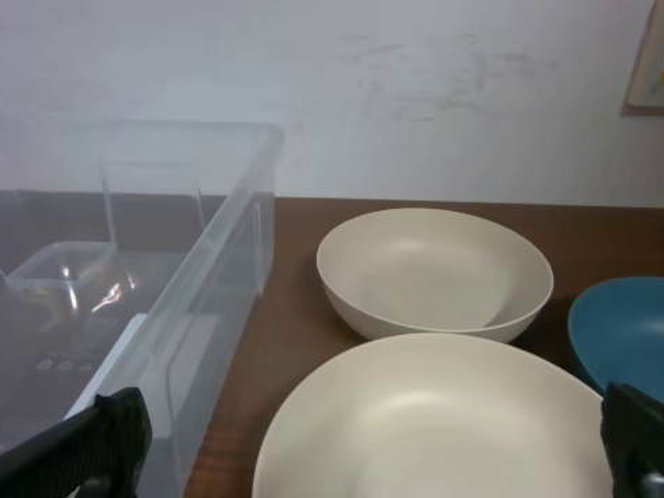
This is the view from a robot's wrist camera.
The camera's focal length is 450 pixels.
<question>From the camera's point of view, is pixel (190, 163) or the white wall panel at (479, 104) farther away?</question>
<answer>the white wall panel at (479, 104)</answer>
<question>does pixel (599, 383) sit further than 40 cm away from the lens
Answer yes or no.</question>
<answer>no</answer>
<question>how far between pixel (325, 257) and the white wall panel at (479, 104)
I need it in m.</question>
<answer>about 0.304 m</answer>
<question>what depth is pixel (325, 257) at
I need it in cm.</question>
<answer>about 40.1 cm</answer>
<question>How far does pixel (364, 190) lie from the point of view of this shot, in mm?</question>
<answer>about 620 mm</answer>
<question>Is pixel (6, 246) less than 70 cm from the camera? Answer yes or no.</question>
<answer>yes</answer>
